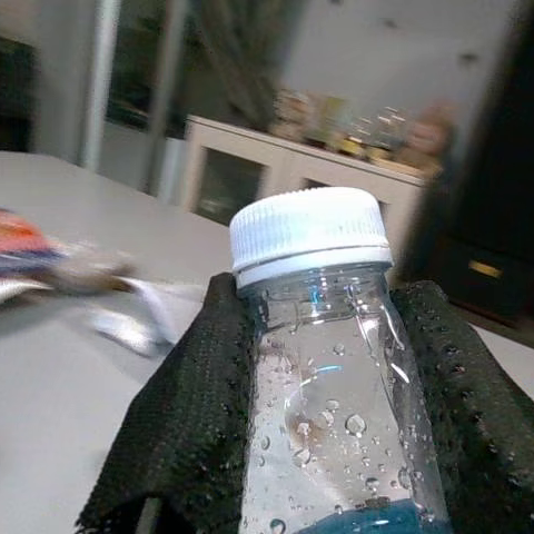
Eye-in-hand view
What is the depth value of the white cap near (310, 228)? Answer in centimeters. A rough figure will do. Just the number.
8
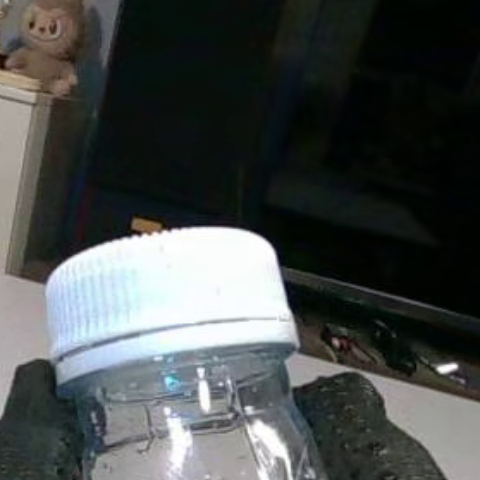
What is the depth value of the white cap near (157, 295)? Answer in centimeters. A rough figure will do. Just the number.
8
